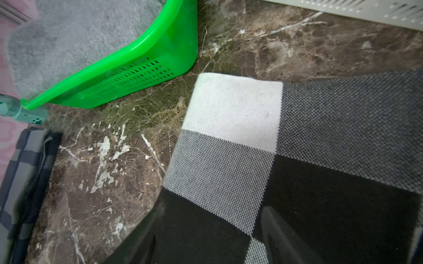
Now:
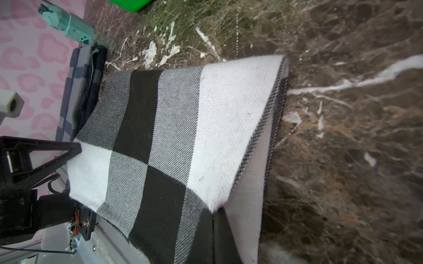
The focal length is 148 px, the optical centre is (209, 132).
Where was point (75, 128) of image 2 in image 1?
[16, 223]
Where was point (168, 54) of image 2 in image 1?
[120, 151]
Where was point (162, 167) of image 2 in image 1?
out of view
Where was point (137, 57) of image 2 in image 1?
[92, 147]
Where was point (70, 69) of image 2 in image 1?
[16, 151]
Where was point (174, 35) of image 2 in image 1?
[124, 136]
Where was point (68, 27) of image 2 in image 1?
[19, 113]
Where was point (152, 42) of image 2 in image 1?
[106, 137]
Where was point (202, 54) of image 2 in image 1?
[146, 156]
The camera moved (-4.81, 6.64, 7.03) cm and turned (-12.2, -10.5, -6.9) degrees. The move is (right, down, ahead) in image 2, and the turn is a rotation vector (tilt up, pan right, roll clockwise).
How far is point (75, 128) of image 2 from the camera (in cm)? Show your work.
In image 1: (16, 223)
Lens distortion: small, but non-square pixels can throw off triangulation
Depth by eye ~ 36.3 cm
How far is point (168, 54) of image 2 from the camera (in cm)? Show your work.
In image 1: (120, 151)
Lens distortion: small, but non-square pixels can throw off triangulation
Depth by eye ~ 22.7 cm
